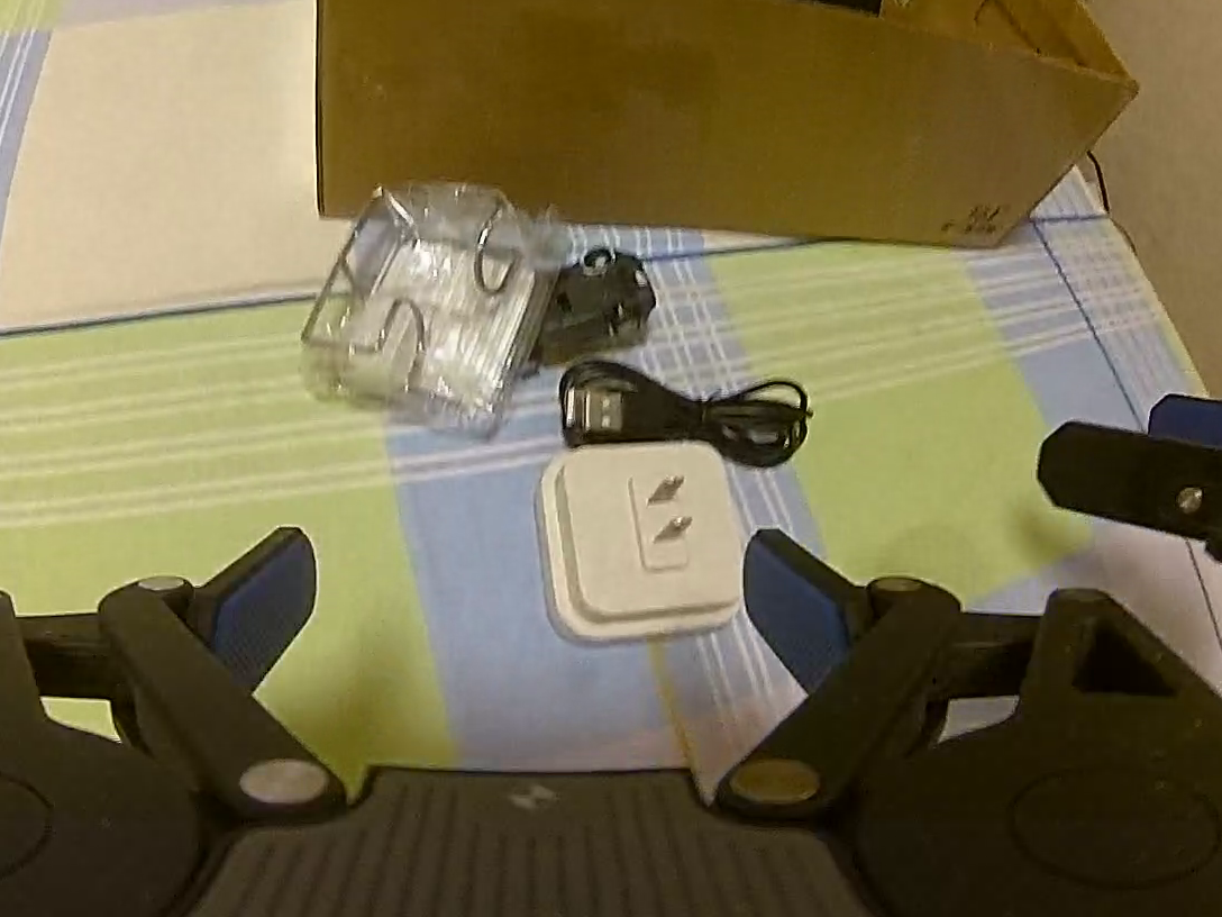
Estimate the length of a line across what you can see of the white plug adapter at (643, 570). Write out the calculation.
Physical size ≈ 6.2 cm
Endpoints: (636, 445), (648, 641)
Size in the image = sqrt((648 - 636)^2 + (641 - 445)^2) = 196 px
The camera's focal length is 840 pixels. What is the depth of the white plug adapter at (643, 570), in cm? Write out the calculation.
Distance = focal length * physical size / size in the image = 840 * 6.2 / 196 = 26.6 cm
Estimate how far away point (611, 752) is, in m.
0.240
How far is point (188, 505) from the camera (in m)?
0.254
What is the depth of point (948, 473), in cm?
31.7
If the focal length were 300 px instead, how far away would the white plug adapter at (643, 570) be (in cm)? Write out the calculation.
Distance = focal length * physical size / size in the image = 300 * 6.2 / 196 = 9.5 cm
